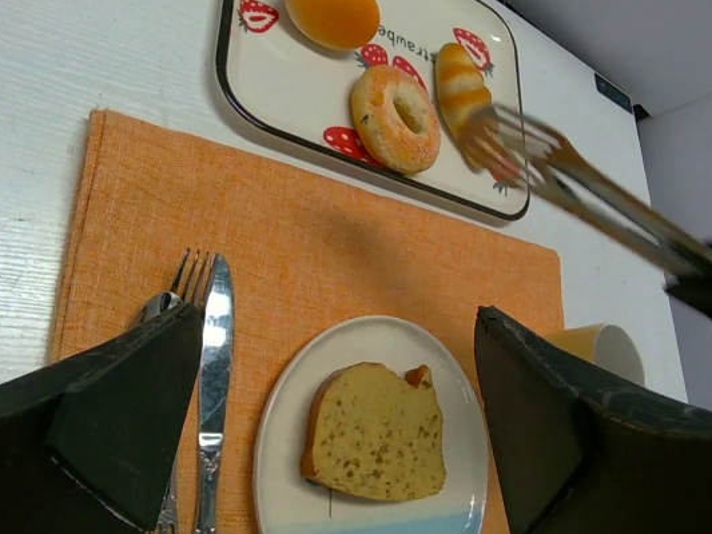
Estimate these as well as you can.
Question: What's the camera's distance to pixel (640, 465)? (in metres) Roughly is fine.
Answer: roughly 0.06 metres

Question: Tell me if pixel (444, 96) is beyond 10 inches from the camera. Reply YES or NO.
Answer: YES

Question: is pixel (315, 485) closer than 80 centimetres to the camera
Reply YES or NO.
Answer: YES

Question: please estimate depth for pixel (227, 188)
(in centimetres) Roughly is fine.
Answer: roughly 34 centimetres

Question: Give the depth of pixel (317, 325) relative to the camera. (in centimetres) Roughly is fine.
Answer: roughly 37 centimetres

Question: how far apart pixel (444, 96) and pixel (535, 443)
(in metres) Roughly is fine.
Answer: roughly 0.46 metres

